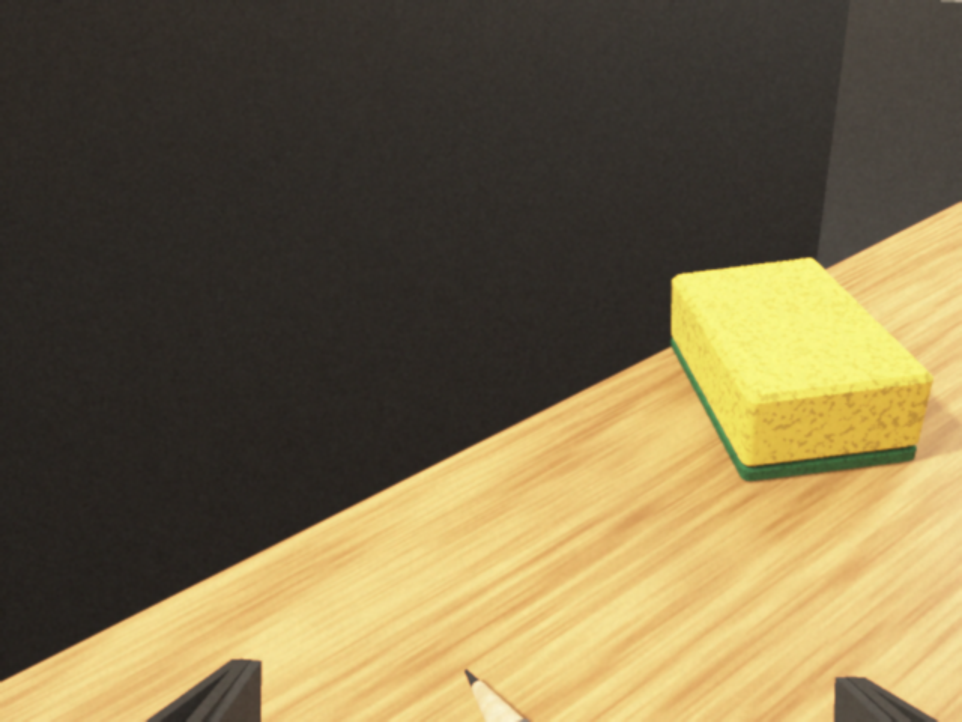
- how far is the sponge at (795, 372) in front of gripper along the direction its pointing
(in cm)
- 13.9 centimeters
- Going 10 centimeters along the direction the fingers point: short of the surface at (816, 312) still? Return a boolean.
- true
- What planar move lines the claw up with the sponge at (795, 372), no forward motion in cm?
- right by 9.1 centimeters, up by 4.3 centimeters
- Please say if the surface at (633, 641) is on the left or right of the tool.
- right
